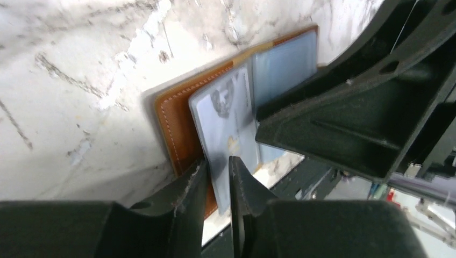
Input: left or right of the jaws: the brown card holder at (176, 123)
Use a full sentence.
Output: To bring the tool in line with the brown card holder at (176, 123), nudge it left.
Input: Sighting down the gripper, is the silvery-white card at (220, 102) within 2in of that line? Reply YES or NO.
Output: YES
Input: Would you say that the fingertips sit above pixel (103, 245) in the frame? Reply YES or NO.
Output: YES.
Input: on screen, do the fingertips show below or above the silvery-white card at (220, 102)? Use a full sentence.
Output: The fingertips appear below the silvery-white card at (220, 102) in the image.
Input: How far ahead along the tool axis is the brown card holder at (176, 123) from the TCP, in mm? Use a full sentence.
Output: The approach depth from the fingertips to the brown card holder at (176, 123) is about 5mm.
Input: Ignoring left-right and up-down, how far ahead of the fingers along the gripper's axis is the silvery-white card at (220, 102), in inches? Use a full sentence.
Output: The fingertips would draw even with the silvery-white card at (220, 102) after a forward move of 0.9in.
